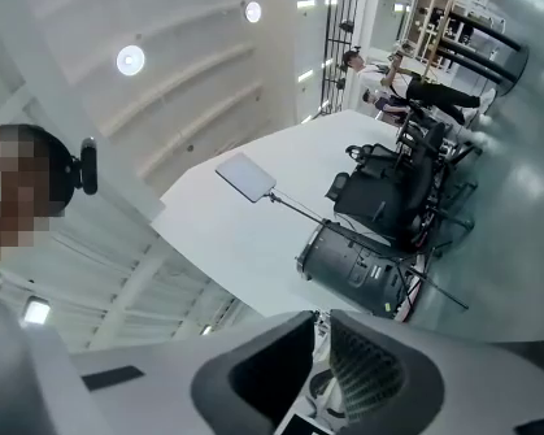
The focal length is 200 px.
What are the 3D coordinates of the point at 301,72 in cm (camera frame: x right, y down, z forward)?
(91.5, -568.6, 659.4)

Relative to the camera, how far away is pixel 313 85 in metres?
7.095

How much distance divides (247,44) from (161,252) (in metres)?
7.227

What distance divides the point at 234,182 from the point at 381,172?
4.884 ft

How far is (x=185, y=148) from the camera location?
6.162 meters

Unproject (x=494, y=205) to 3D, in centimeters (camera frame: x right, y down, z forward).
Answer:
(136.6, -7.7, 73.9)

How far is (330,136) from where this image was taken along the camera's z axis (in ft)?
11.704

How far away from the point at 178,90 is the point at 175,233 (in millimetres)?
5235

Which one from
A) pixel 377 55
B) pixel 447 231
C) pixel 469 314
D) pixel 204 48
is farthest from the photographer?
pixel 204 48

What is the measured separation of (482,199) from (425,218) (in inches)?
32.64

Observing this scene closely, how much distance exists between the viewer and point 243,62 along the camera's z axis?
6.082 meters

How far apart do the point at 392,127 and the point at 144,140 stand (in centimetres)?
643.9

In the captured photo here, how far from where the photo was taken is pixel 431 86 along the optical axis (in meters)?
1.456

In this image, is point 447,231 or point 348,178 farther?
point 348,178

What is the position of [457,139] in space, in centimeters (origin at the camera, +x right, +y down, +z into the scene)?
(247.7, -111.3, 182.0)

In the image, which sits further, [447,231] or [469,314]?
[447,231]

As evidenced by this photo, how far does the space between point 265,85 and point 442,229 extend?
8194 millimetres

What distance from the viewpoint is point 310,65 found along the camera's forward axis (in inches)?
252.95

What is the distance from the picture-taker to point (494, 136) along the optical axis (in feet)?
3.032

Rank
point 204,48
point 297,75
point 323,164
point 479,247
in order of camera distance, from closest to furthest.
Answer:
point 479,247
point 323,164
point 204,48
point 297,75

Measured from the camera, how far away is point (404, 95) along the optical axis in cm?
176.9

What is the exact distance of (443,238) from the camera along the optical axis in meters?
1.285

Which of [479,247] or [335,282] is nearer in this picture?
[479,247]
